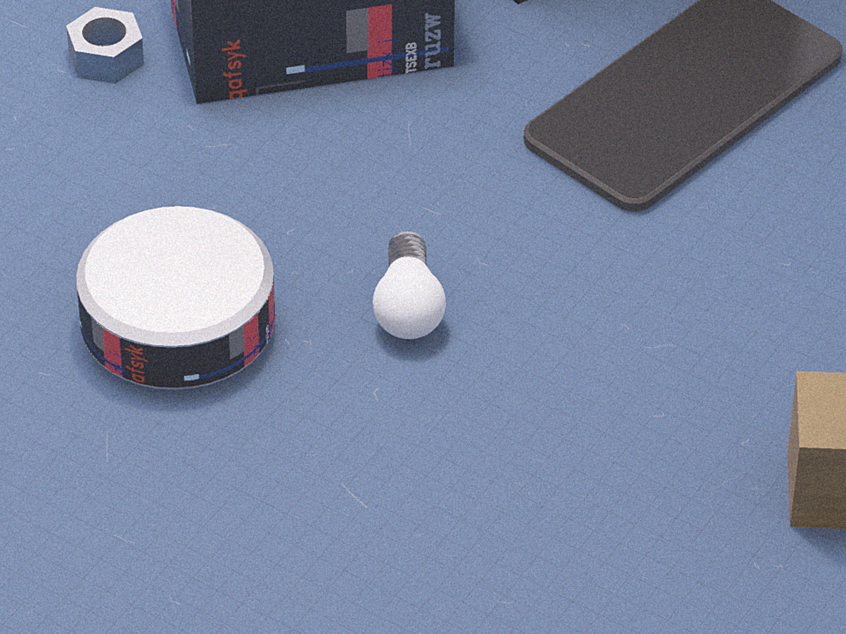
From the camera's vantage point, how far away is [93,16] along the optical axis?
1688 mm

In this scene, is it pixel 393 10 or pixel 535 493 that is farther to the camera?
pixel 393 10

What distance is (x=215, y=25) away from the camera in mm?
1639

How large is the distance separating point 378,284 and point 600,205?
0.127 m

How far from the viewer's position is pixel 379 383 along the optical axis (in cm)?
154.6

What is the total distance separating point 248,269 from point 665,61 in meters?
0.253

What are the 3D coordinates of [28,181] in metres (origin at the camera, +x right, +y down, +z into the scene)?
(-0.180, -0.062, 1.634)

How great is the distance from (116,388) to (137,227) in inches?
2.87

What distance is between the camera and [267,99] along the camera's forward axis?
167.3 cm

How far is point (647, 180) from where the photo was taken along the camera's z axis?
5.329ft

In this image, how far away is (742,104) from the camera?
1660 mm

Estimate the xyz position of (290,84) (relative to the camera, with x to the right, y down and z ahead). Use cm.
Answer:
(-6.2, -10.8, 167.4)

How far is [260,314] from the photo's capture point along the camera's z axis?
1.537 m

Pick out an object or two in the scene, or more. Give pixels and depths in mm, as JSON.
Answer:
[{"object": "phone", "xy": [681, 98], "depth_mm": 1663}, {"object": "bulb", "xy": [408, 290], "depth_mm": 1544}]

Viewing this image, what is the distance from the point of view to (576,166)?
1.631 meters

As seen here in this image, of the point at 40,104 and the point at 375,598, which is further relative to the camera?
the point at 40,104

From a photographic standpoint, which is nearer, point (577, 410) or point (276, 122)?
point (577, 410)

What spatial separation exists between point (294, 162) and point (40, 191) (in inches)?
4.60
